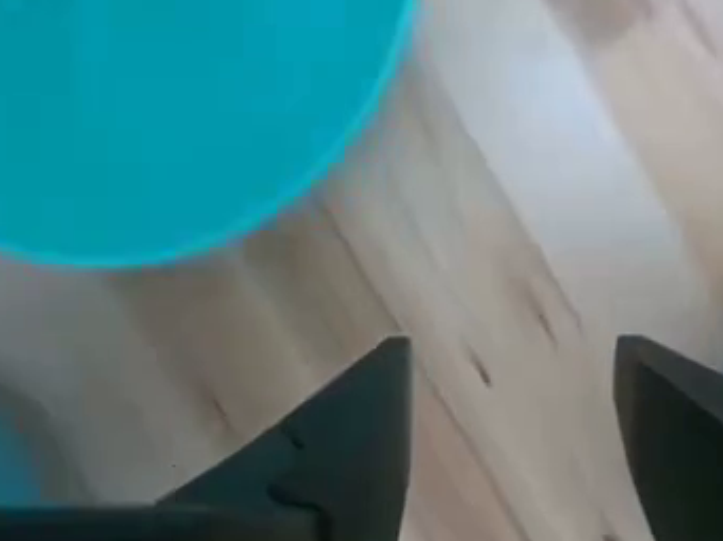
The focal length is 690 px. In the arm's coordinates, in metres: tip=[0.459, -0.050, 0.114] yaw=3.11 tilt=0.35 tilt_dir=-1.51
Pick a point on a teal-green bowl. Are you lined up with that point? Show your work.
Teal-green bowl: pixel (96, 34)
Spot straight below the gripper: (493, 292)
Error right in the image ≈ -0.127 m
Error up in the image ≈ 0.083 m
Image right, in the arm's axes = (cos(yaw), sin(yaw)) = (cos(3.11), sin(3.11)) = (-1.000, 0.032)
Image up, in the arm's axes = (-sin(yaw), cos(yaw)) = (-0.032, -1.000)
Move = error right · image right + error up · image up = -0.127 · (-1.000, 0.032) + 0.083 · (-0.032, -1.000) = (0.124, -0.087) m
Goal = tip + move = (0.459, -0.050) + (0.124, -0.087) = (0.583, -0.137) m
Distance to move = √(0.124² + (-0.087)²) = 0.151 m
Lined up (within 0.02 m)? 0.151 ≥ 0.02, so no
